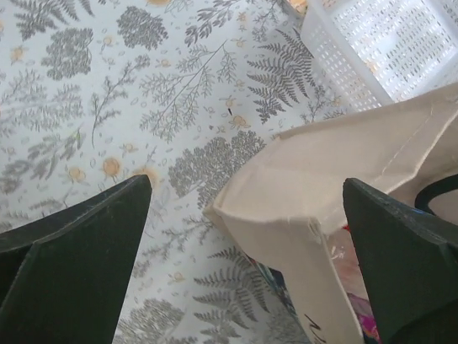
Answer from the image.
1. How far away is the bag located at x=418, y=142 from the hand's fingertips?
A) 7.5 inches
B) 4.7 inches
B
